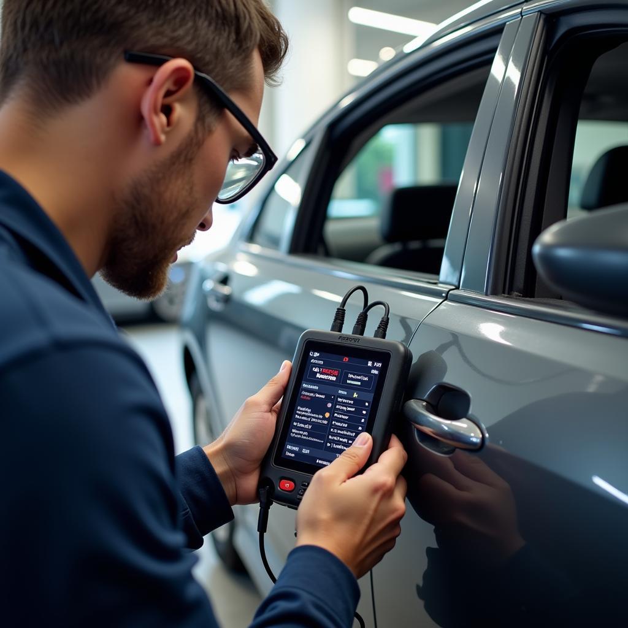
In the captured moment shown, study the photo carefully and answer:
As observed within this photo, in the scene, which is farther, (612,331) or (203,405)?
(203,405)

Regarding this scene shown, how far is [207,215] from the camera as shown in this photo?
40.1 inches

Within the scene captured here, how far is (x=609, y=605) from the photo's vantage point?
0.71m

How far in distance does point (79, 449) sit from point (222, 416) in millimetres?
1402

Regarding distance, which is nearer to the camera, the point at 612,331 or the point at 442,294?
the point at 612,331

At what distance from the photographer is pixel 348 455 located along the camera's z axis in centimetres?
90

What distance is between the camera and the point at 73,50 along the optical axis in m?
0.73

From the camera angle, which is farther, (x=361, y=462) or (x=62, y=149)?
(x=361, y=462)

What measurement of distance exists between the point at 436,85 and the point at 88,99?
859 millimetres

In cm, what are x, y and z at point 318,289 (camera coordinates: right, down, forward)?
(1, -5, 141)

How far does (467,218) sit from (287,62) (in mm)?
406

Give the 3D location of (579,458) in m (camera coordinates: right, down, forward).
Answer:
(0.28, 0.15, 0.74)

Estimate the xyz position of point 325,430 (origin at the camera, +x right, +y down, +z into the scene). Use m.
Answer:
(0.02, 0.17, 1.03)

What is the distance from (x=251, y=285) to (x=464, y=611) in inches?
41.1

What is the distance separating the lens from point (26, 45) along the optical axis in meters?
0.76

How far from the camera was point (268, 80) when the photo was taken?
106cm

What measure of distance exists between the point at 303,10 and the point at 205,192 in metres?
6.47

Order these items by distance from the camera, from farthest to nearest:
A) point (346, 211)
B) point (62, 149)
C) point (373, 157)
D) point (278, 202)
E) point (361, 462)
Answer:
point (373, 157) > point (346, 211) > point (278, 202) > point (361, 462) > point (62, 149)

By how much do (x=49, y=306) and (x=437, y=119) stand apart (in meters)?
1.88

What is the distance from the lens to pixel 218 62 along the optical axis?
0.83 meters

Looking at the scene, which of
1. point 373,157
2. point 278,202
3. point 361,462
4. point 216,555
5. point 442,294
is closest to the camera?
point 361,462

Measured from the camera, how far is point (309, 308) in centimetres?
137

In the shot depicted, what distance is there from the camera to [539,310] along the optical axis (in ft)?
2.93
